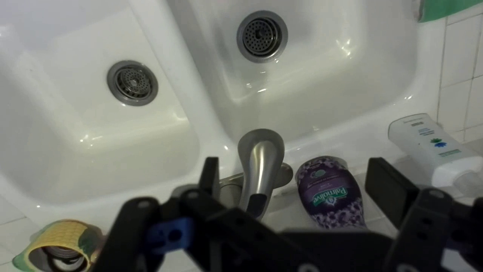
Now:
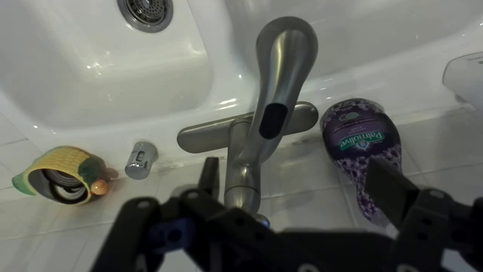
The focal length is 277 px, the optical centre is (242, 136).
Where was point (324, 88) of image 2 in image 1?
[295, 149]
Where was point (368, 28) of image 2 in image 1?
[325, 95]
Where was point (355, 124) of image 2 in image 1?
[323, 181]
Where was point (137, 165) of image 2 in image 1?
hidden
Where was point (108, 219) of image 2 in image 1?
out of view
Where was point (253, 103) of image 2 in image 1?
[236, 167]
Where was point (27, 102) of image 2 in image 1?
[27, 183]
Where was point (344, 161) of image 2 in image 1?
[317, 216]
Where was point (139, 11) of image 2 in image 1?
[127, 88]
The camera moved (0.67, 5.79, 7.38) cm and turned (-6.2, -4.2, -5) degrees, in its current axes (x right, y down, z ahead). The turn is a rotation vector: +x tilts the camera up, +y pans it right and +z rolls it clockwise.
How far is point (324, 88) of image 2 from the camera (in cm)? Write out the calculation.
Match in image 1: (295, 149)
Lens distortion: small
Without the rotation = (295, 149) rotated by (6.2, 4.2, 5) degrees = (316, 125)
Parallax in y = 125 - 88 = 37 px
Pixels from centre = 125 - 136 = -11 px
Depth = (focal length × move down - pixels from centre × move ahead) / parallax = (277 × 5.79 - (-11) × 7.38) / 37 = (1603.83 - (-81.18)) / 37 = 1685.01 / 37 = 45.5 cm
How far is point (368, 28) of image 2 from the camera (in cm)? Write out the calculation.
Match in image 1: (325, 95)
Lens distortion: small
Without the rotation = (325, 95) rotated by (6.2, 4.2, 5) degrees = (354, 71)
Parallax in y = 71 - 28 = 43 px
Pixels from centre = 71 - 136 = -65 px
Depth = (focal length × move down - pixels from centre × move ahead) / parallax = (277 × 5.79 - (-65) × 7.38) / 43 = (1603.83 - (-479.7)) / 43 = 2083.53 / 43 = 48.5 cm
